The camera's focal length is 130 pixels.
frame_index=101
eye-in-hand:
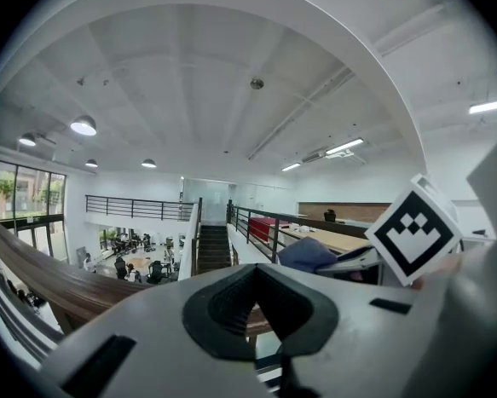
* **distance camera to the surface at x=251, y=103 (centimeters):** 291
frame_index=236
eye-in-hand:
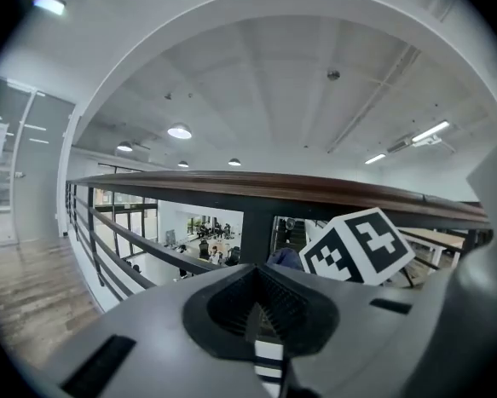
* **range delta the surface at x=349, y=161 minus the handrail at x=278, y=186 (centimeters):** 499
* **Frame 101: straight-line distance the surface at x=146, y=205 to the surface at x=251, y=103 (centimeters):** 615
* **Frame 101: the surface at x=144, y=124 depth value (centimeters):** 364
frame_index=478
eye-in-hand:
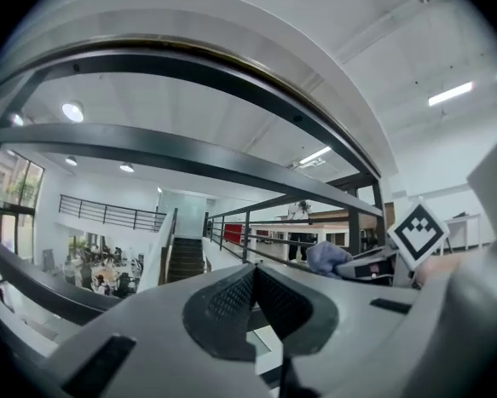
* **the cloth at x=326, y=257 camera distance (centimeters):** 22
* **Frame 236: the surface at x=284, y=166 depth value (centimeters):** 631
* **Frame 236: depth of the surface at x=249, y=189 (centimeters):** 26
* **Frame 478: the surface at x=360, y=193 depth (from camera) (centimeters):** 352
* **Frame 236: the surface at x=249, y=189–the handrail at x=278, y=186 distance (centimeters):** 6
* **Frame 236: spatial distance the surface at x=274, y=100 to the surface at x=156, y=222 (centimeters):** 847
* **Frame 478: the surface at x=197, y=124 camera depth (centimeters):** 379
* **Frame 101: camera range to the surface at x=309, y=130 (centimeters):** 354
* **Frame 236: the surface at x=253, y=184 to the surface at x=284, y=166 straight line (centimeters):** 652
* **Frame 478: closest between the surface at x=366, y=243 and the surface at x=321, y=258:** surface at x=321, y=258
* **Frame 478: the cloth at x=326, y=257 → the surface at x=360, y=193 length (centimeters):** 492
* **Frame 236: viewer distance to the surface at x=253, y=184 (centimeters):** 26
